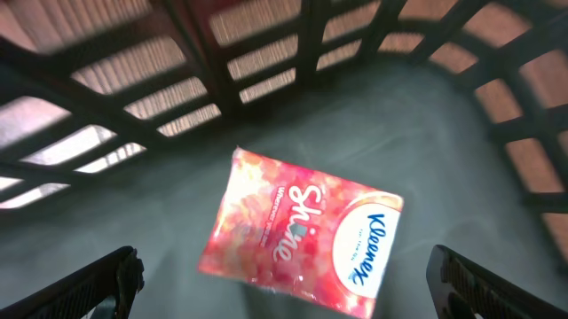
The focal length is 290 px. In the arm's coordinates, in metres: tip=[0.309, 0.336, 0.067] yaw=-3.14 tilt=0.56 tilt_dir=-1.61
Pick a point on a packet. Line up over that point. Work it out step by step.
Packet: at (303, 237)
Spot straight below the gripper: (280, 252)
Offset right in the image ≈ 0.009 m
Offset up in the image ≈ 0.005 m
Image right, in the arm's axes = (cos(yaw), sin(yaw)) = (cos(-3.14), sin(-3.14)) = (-1.000, -0.002)
Image up, in the arm's axes = (-sin(yaw), cos(yaw)) = (0.002, -1.000)
Move = offset right × image right + offset up × image up = 0.009 × (-1.000, -0.002) + 0.005 × (0.002, -1.000) = (-0.009, -0.005) m
Target = tip + move = (0.309, 0.336) + (-0.009, -0.005) = (0.300, 0.331) m
Length of the move = √((-0.009)² + (-0.005)²) = 0.010 m
Already lined up (within 0.02 m)? 0.010 < 0.02, so yes
